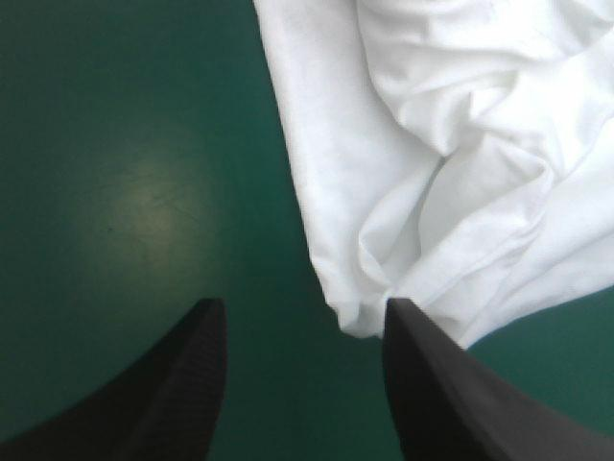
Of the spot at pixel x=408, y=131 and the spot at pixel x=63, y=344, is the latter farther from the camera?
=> Yes.
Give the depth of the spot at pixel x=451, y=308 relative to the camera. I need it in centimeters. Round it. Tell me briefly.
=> Depth: 17 centimetres.
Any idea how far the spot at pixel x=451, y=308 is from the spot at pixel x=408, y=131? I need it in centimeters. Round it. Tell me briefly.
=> Roughly 7 centimetres in a straight line.
